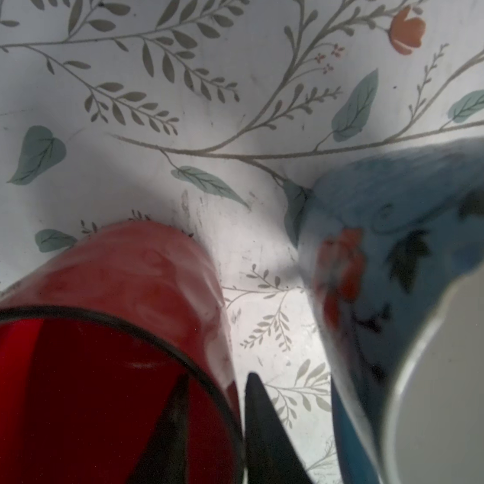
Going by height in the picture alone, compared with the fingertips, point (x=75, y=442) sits lower.
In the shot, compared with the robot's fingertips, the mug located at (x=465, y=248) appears higher.
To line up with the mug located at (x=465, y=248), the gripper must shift right.
